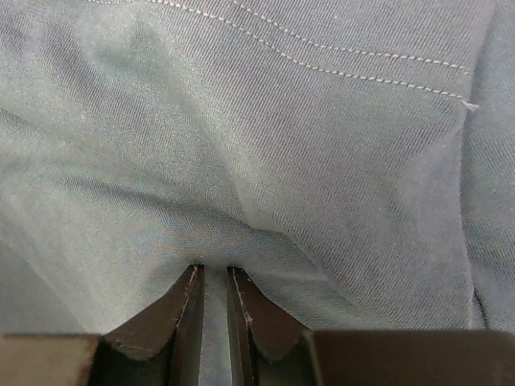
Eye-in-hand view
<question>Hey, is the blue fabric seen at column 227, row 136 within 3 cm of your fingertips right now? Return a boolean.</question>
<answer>false</answer>
